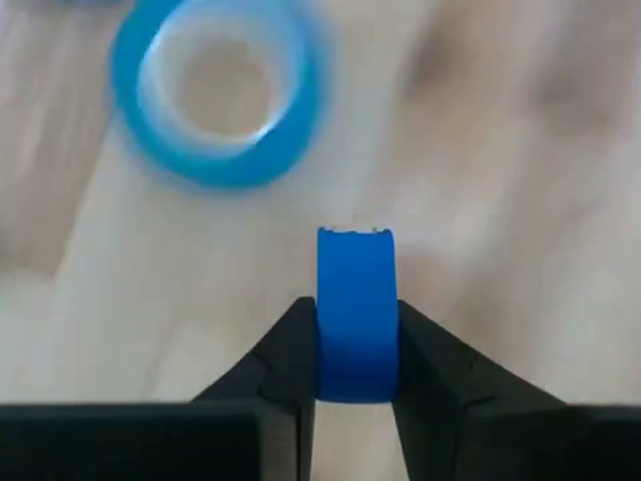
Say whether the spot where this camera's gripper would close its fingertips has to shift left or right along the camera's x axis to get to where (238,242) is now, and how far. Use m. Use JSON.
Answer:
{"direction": "left", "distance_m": 0.037}

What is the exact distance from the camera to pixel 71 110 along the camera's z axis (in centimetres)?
14.6

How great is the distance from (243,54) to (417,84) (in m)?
0.061

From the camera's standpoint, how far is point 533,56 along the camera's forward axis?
0.512 ft

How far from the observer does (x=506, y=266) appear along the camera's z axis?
0.157 meters

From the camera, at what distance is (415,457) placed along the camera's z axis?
0.256ft

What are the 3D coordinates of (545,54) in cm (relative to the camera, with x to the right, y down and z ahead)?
(8.0, -6.6, 15.6)

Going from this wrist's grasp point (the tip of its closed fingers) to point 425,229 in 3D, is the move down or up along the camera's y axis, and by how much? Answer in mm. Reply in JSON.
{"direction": "up", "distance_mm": 23}

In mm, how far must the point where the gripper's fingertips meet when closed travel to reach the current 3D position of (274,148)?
56

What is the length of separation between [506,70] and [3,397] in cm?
21.0

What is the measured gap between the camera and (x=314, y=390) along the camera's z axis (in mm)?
81

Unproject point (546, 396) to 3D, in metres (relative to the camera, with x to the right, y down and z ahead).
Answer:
(0.032, 0.022, 0.061)

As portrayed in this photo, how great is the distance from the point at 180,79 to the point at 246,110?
0.024 metres

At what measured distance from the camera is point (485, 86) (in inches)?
6.11

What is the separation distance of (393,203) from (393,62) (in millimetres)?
49

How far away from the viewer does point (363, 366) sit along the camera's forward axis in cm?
8.4

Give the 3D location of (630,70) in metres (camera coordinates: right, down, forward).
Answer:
(0.111, -0.061, 0.158)

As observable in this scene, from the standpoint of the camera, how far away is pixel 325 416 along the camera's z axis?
0.155 meters

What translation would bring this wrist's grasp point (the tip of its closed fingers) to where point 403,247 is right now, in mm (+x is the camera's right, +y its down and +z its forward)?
(21, -17, 46)

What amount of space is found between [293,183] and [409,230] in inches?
1.73

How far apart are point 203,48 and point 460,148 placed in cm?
9.5

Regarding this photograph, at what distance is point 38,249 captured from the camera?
146mm
